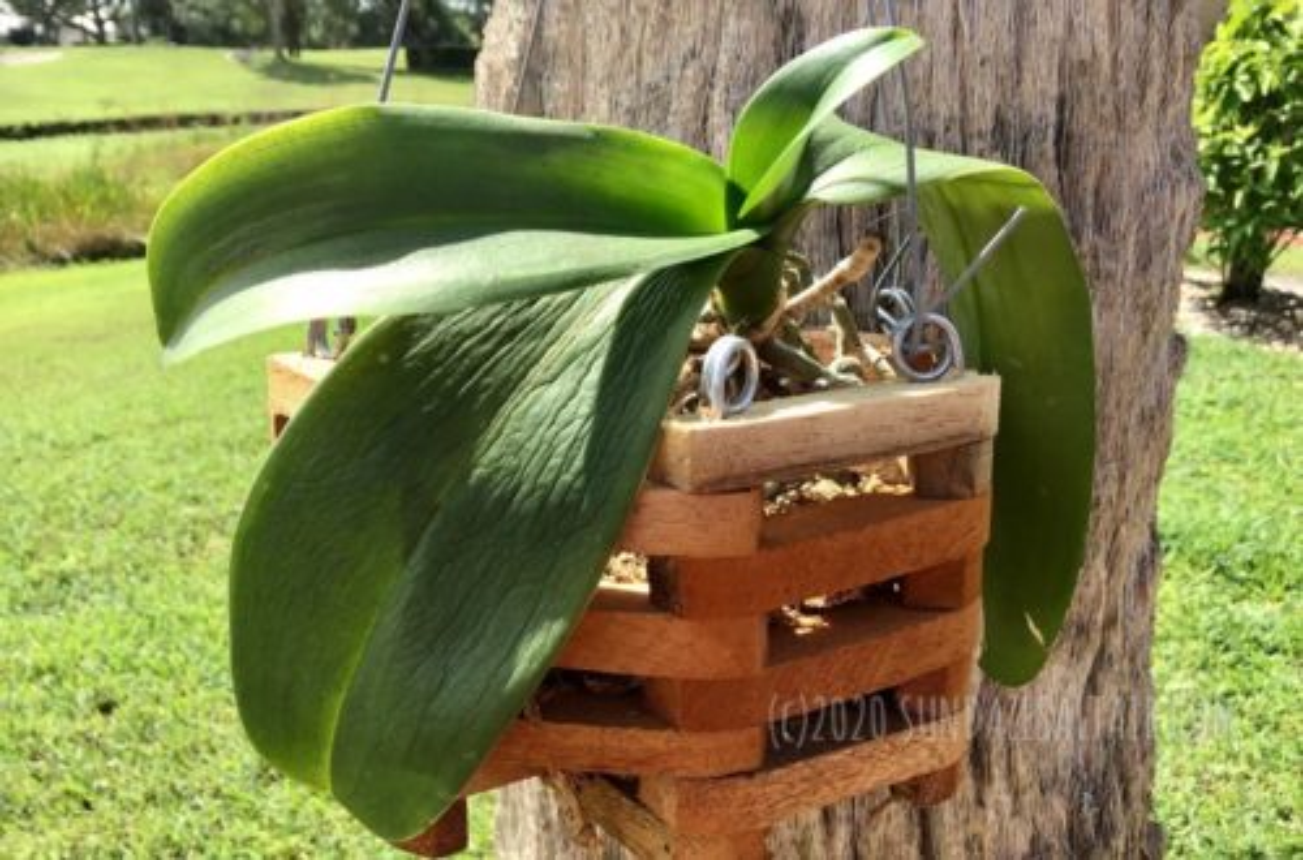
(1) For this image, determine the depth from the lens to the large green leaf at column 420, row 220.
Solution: ~24.2 inches
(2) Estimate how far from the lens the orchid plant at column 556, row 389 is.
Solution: ~24.0 inches
